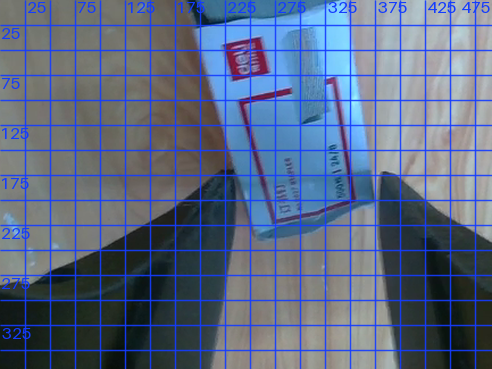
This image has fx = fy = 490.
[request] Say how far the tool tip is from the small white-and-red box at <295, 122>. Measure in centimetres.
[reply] 2.4 cm
